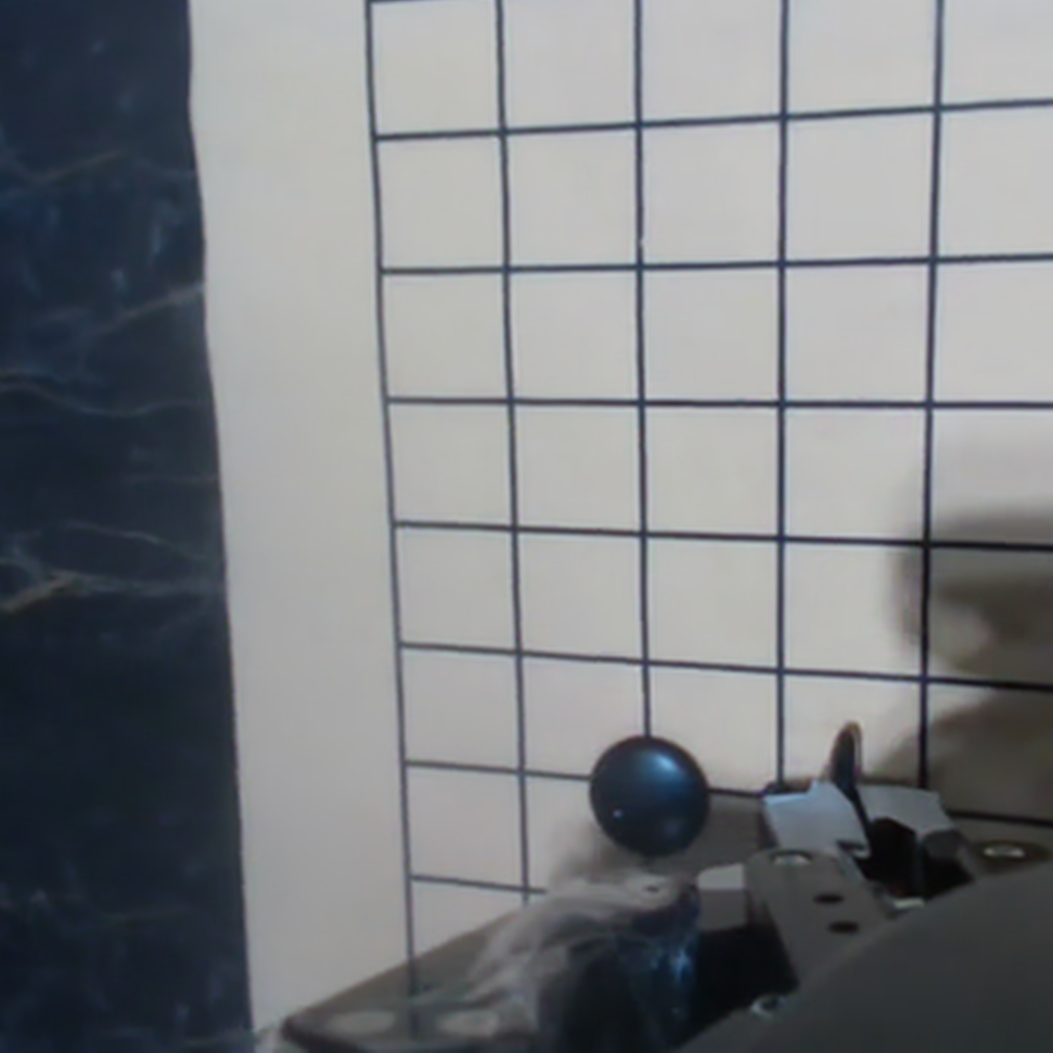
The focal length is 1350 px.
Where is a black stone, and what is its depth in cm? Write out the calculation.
Location: (652, 784)
Endpoints: (604, 751), (695, 842)
Span in pixels = √((695 - 604)² + (842 - 751)²) = 129 px
Physical span ≈ 2.2 cm
Depth = focal length × physical span / span in pixels = 1350 × 2.2 / 129 = 23.0 cm
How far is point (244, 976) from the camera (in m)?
0.273
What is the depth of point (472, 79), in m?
0.229
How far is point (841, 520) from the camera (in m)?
0.224
